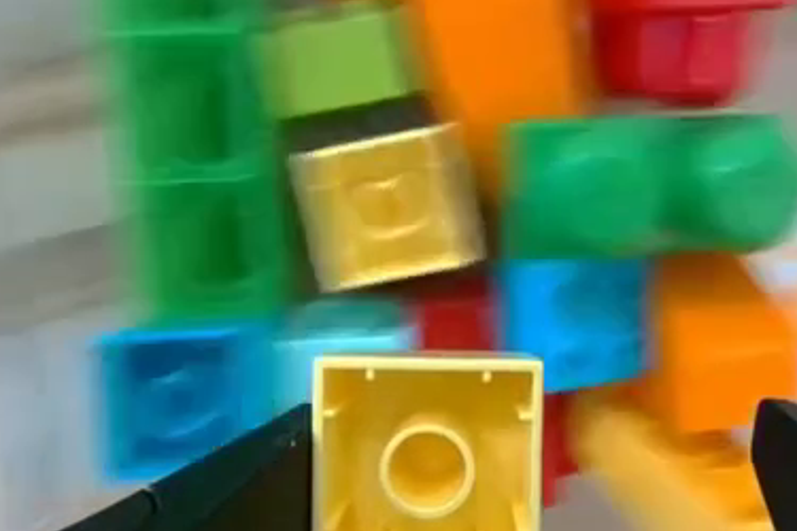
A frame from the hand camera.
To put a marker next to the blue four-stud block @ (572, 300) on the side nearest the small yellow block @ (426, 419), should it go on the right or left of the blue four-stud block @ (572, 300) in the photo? left
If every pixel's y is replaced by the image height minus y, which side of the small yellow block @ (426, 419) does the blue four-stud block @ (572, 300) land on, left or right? right
